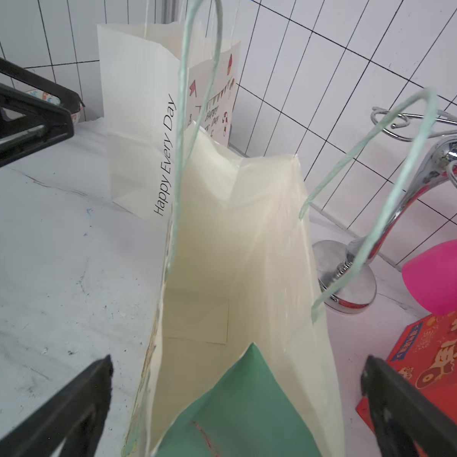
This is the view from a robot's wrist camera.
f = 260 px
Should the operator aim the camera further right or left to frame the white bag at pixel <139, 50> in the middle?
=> Left
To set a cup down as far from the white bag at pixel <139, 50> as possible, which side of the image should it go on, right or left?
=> Right
